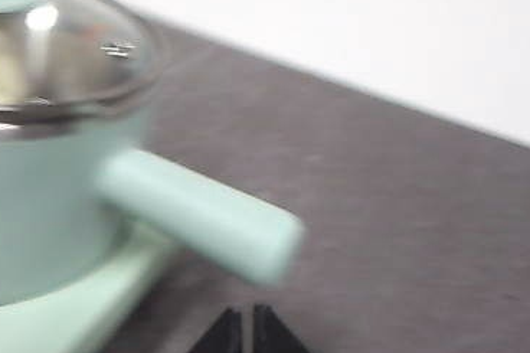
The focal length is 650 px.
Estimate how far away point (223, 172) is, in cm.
50.7
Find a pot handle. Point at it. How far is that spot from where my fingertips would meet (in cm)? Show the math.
Where the fingertips would meet: pixel (248, 329), depth ~ 12.3 cm
Pot handle: pixel (246, 234), depth ~ 24.0 cm
Ahead = object depth - fingertip depth = 24.0 - 12.3 = 11.7 cm
Right of the fingertips ~ 0.0 cm
Down from the fingertips ~ -0.7 cm
Distance = sqrt(ahead**2 + right**2 + down**2) = sqrt(11.7**2 + 0.0**2 + (-0.7)**2) = 11.7 cm
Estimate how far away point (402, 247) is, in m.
0.473
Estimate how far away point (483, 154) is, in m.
0.646
